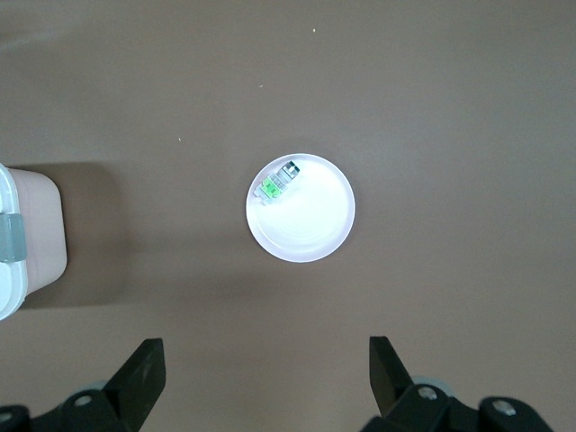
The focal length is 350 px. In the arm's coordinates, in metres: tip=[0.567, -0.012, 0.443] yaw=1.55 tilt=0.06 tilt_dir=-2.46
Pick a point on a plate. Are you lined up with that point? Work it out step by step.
Plate: pixel (307, 222)
Spot straight below the gripper: (292, 234)
Gap right in the image ≈ 0.026 m
Gap up in the image ≈ 0.020 m
Image right, in the arm's axes = (cos(yaw), sin(yaw)) = (cos(1.55), sin(1.55)) = (0.021, 1.000)
Image up, in the arm's axes = (-sin(yaw), cos(yaw)) = (-1.000, 0.021)
Move = gap right * image right + gap up * image up = 0.026 * (0.021, 1.000) + 0.020 * (-1.000, 0.021) = (-0.019, 0.026) m
Goal = tip + move = (0.567, -0.012) + (-0.019, 0.026) = (0.548, 0.014) m
Length of the move = sqrt((-0.019)^2 + 0.026^2) = 0.032 m
Lined up (within 0.02 m)? 0.032 >= 0.02, so no
